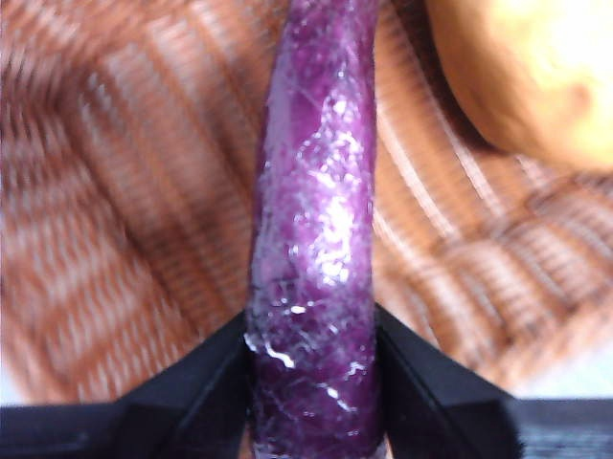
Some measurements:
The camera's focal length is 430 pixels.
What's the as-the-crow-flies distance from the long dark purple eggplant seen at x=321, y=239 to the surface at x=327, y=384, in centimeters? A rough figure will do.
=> About 3cm apart.
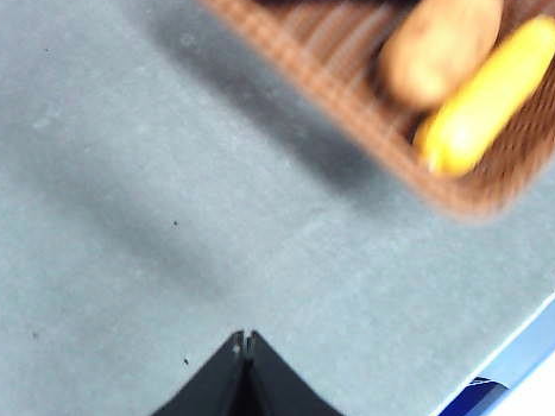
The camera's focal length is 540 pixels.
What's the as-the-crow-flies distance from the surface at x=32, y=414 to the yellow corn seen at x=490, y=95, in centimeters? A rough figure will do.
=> About 40cm apart.
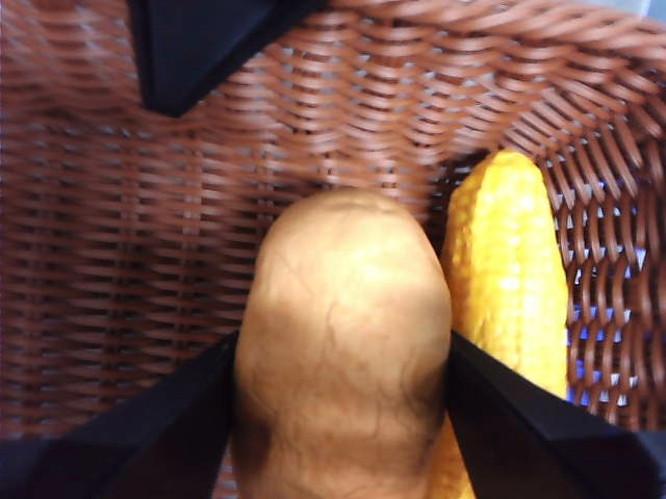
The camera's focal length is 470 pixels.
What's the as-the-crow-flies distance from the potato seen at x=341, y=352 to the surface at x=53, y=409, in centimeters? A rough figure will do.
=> About 13cm apart.
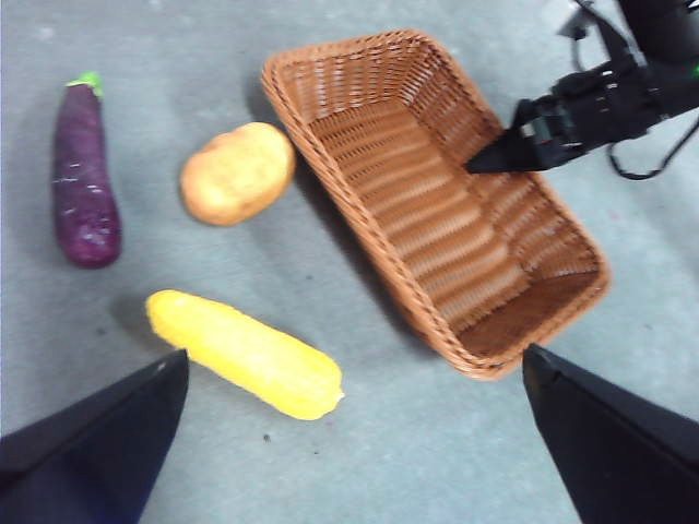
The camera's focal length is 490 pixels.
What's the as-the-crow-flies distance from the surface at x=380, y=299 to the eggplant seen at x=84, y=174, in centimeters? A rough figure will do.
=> About 23cm apart.
